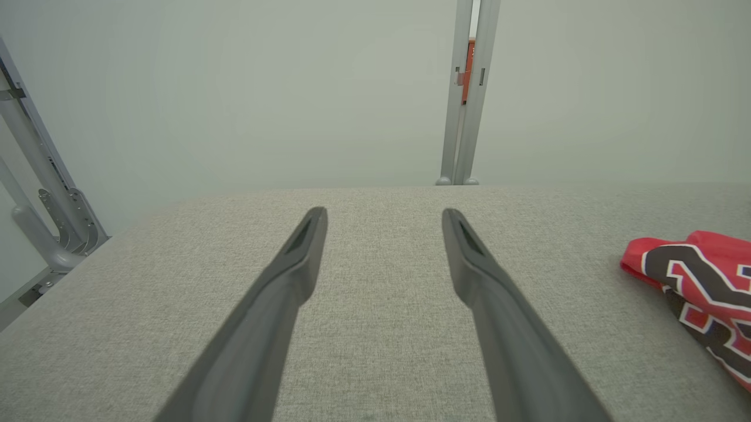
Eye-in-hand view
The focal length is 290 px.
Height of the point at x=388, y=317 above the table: 0.0 cm
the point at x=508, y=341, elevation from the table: 13.4 cm
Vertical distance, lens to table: 19.4 cm
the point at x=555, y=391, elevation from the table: 13.7 cm
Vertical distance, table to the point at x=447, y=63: 12.6 cm
